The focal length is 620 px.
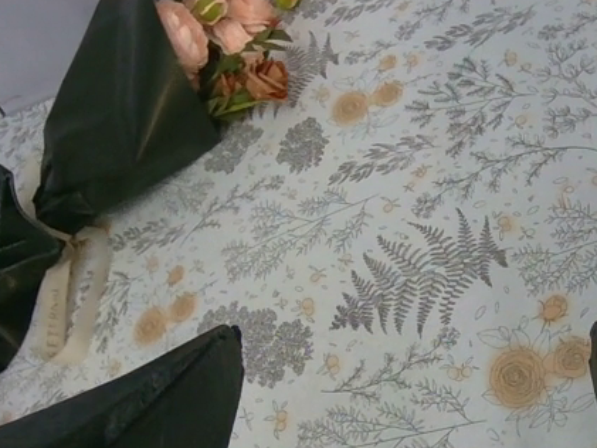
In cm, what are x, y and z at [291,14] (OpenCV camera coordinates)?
(-0.4, -23.5, 71.8)

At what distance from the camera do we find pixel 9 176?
1.973ft

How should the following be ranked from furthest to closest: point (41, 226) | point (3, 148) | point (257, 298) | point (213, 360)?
1. point (3, 148)
2. point (41, 226)
3. point (257, 298)
4. point (213, 360)

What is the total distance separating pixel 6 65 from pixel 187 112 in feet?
1.217

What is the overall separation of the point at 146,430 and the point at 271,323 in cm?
45.0

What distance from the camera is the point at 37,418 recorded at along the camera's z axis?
9.7 cm

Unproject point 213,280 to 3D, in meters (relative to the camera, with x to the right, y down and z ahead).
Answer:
(-0.078, 0.054, 0.609)

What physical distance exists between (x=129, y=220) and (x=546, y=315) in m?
0.470

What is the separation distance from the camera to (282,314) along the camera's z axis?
0.546 m

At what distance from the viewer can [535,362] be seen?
40.6 cm

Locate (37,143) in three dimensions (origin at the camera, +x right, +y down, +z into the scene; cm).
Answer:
(-33.3, -10.3, 88.5)

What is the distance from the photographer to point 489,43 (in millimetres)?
548

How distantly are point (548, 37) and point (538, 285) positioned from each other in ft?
0.757

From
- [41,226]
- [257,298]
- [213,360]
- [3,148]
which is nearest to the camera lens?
[213,360]

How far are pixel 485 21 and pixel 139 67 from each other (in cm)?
33.2

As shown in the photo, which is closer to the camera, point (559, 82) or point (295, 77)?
point (559, 82)

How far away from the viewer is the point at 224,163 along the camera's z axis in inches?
26.40

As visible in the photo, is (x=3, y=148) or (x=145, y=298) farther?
(x=3, y=148)

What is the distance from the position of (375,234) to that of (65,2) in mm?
497

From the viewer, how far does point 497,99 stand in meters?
0.517

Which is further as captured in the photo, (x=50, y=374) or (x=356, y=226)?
(x=50, y=374)

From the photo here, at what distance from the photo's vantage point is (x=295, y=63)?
0.679 m

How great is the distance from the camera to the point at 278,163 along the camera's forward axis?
2.058ft
